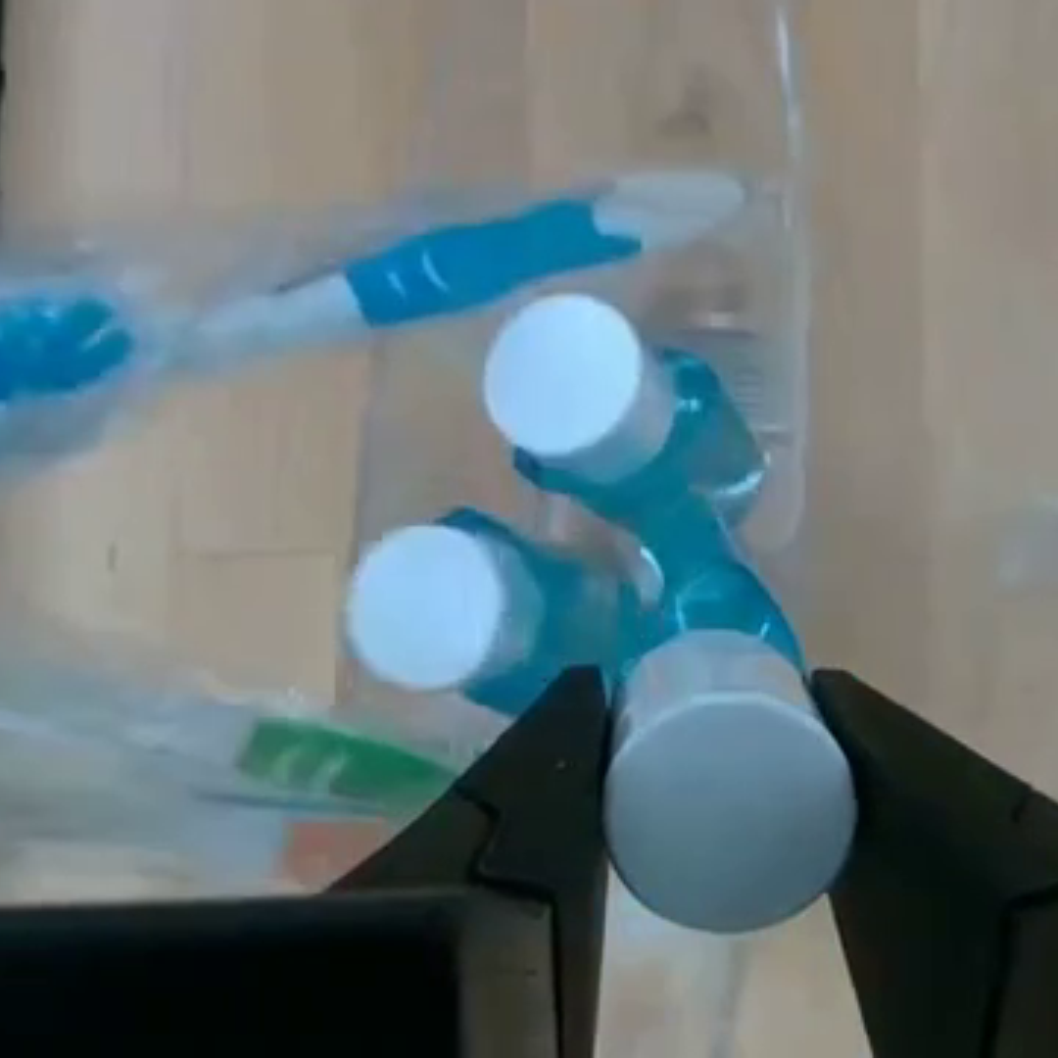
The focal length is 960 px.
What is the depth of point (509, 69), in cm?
23.5
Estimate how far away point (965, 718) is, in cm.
20.1
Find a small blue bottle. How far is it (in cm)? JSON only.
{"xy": [483, 612], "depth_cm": 12.5}
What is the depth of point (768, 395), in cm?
21.5
